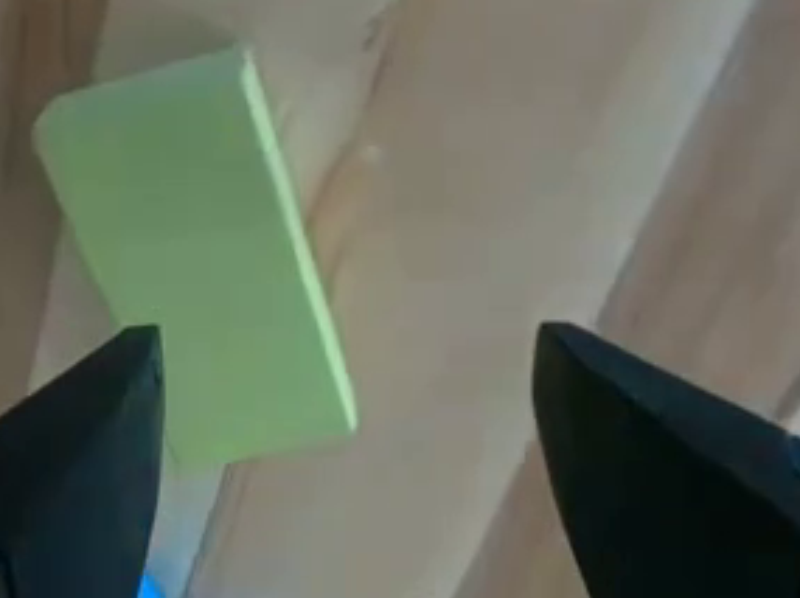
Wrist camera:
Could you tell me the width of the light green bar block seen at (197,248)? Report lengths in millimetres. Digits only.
29
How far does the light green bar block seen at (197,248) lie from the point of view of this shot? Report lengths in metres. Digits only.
0.124
